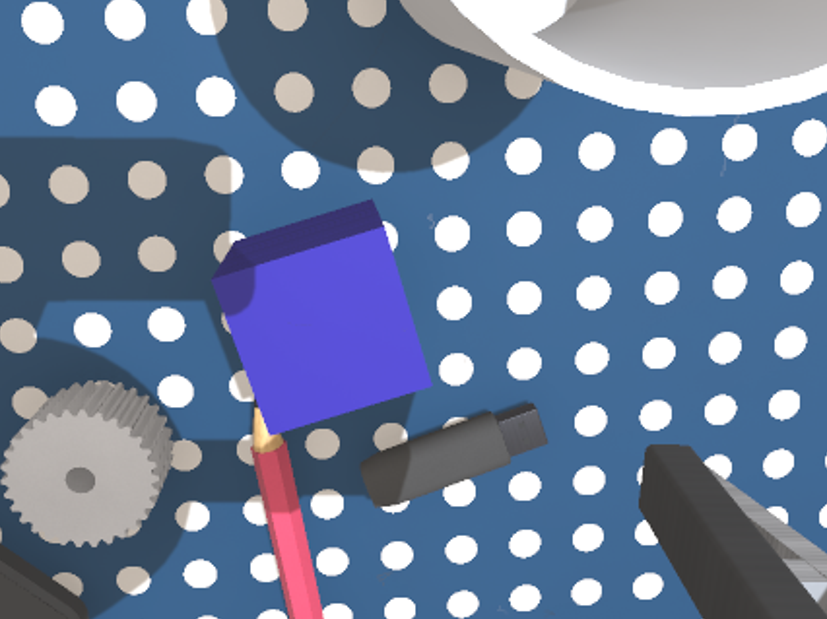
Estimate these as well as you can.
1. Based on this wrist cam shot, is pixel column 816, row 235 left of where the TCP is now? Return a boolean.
false
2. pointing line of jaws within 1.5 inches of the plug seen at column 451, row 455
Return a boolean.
false
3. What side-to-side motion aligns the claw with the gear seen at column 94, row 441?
left 2.5 inches
